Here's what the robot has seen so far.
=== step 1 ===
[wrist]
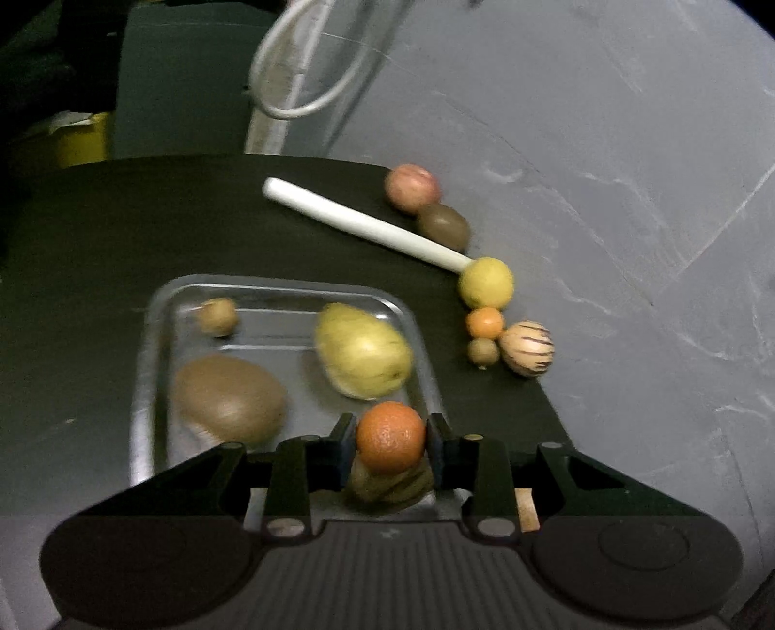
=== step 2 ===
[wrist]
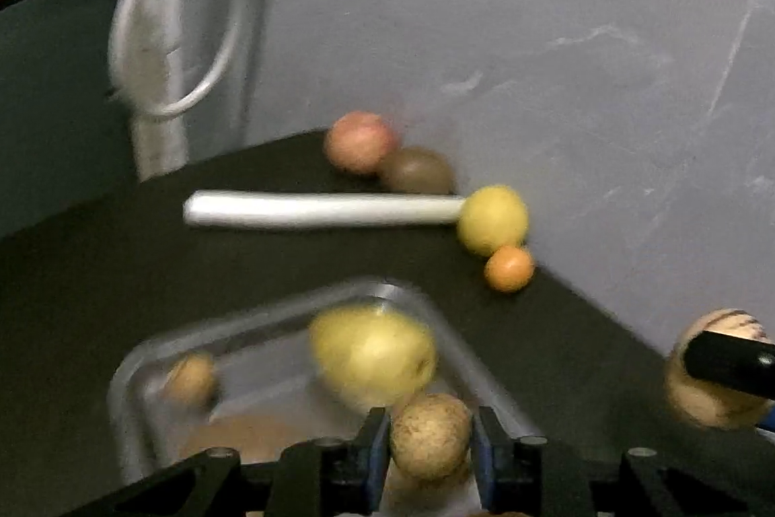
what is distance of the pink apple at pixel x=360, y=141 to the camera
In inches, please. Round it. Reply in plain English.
17 inches from the camera.
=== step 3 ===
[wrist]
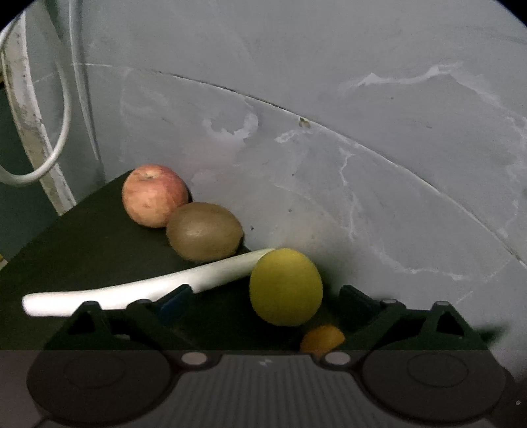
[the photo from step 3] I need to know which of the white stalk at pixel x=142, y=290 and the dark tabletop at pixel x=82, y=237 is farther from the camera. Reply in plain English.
I think the dark tabletop.
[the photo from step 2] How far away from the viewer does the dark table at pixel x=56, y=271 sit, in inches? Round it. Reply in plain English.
That's 12 inches.
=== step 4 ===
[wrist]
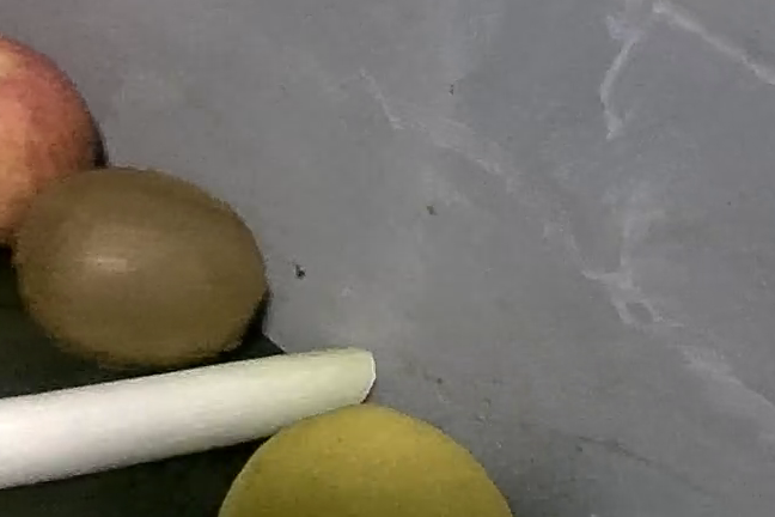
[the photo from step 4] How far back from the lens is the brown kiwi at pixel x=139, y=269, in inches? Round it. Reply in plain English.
It's roughly 8 inches from the lens.
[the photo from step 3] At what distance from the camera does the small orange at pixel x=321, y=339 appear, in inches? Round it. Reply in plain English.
I'd say 6 inches.
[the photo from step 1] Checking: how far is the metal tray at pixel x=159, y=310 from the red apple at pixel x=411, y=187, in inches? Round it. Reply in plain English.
approx 12 inches
